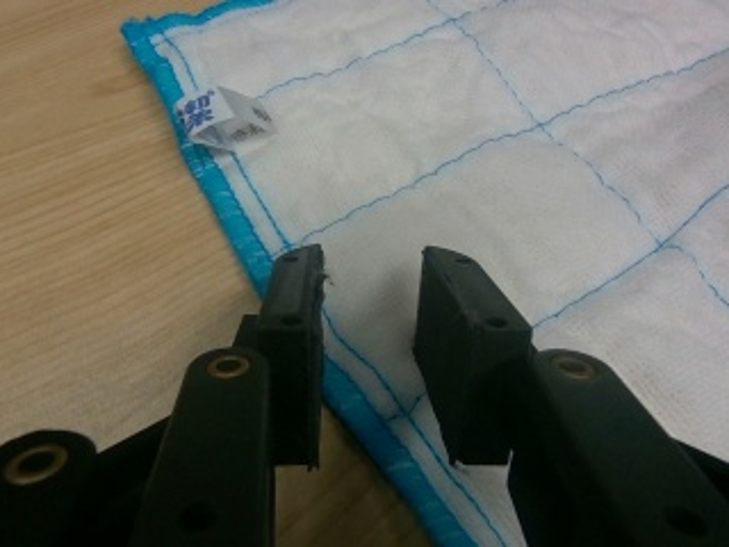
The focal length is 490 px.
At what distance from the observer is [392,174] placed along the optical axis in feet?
0.44

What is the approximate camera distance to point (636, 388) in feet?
0.36

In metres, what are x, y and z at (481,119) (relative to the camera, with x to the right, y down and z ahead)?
(0.034, -0.045, 0.146)

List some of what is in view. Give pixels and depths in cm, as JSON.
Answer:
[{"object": "hem", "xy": [240, 238], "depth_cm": 12.0}, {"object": "small label", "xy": [222, 117], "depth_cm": 12.9}]

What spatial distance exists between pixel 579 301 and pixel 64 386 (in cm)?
11.8

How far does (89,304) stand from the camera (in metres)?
0.11

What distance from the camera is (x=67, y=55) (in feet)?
0.48

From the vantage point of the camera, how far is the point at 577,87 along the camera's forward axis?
0.509 feet

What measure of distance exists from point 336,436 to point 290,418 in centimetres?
3.3

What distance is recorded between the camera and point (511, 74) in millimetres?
156

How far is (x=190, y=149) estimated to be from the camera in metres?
0.13

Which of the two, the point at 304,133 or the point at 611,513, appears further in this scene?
the point at 304,133

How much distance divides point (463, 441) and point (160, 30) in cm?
14.9

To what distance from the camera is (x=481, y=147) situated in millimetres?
141

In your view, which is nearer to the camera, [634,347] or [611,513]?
[611,513]

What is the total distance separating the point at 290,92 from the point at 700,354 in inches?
4.90

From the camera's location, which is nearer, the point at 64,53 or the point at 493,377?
the point at 493,377

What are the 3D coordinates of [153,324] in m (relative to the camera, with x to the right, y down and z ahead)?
(-0.048, 0.012, 0.108)
